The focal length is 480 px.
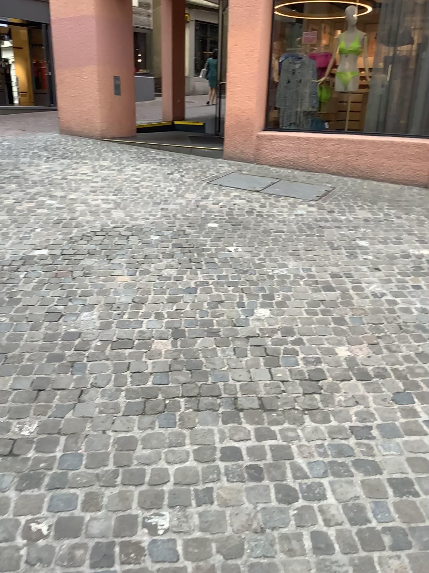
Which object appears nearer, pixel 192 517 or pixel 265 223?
pixel 192 517

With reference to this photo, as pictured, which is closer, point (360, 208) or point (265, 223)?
point (265, 223)

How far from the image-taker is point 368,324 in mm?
2830

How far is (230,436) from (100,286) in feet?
5.27

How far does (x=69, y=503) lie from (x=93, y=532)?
0.16 metres

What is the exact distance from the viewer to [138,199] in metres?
4.99

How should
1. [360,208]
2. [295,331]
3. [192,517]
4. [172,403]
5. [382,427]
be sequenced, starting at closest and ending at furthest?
[192,517] → [382,427] → [172,403] → [295,331] → [360,208]

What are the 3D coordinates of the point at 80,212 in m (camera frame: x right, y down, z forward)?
(-1.30, -0.66, 4.62)

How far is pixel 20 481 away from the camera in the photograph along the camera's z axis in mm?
1789

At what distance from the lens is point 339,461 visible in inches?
74.8

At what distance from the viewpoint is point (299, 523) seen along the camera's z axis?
165 centimetres

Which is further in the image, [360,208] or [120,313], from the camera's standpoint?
[360,208]

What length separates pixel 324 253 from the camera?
377 centimetres

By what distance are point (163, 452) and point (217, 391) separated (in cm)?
45

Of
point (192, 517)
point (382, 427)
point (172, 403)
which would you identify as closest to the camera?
point (192, 517)

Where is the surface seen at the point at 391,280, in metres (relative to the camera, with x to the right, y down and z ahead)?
(1.25, 0.00, 3.36)

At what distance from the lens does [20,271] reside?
11.4ft

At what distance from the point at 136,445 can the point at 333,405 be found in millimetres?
910

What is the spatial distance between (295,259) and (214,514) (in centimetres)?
229

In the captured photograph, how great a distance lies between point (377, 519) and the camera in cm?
166

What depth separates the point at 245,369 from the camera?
245cm

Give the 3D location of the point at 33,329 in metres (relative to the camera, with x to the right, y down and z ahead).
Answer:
(-1.05, 0.28, 2.76)

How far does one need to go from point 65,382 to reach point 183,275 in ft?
4.25
